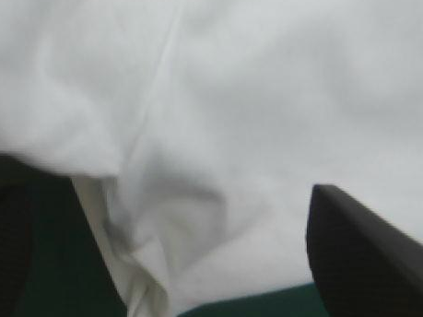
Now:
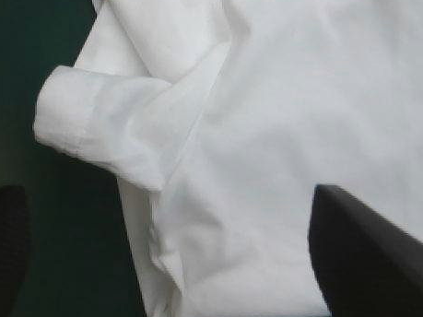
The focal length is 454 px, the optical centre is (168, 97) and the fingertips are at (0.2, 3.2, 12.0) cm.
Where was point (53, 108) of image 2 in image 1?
out of view
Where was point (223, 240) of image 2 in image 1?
[223, 209]
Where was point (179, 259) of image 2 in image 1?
[159, 245]
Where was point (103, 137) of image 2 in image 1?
out of view
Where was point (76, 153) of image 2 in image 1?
out of view
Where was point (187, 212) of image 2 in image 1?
[165, 187]
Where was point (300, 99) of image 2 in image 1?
out of view
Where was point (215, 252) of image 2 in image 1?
[210, 230]
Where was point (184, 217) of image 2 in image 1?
[162, 193]
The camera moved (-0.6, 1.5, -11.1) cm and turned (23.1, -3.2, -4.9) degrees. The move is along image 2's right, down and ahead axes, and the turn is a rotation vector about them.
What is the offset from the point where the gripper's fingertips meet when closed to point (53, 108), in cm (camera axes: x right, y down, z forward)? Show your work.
In image 1: out of view, so can't triangulate
Depth ≈ 20.8 cm
Right of the camera = (x − centre x) × depth / focal length = (53 − 168) × 20.8 / 454 = -5.3 cm
Down from the camera = (y − centre y) × depth / focal length = (108 − 97) × 20.8 / 454 = 0.5 cm
From the fingertips = (right, down, depth) − fingertips = (-5.3, 0.5, 20.8) − (0.2, 3.2, 12.0) = (-5.5, -2.7, 8.8) cm
Would closing now pinch that exact spot? no
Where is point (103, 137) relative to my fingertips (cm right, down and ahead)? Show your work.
In image 1: out of view, so can't triangulate
Depth ≈ 20.8 cm
Right of the camera = (x − centre x) × depth / focal length = (103 − 168) × 20.8 / 454 = -3.0 cm
Down from the camera = (y − centre y) × depth / focal length = (137 − 97) × 20.8 / 454 = 1.8 cm
From the fingertips = (right, down, depth) − fingertips = (-3.0, 1.8, 20.8) − (0.2, 3.2, 12.0) = (-3.2, -1.4, 8.8) cm
Would closing now pinch that exact spot? no
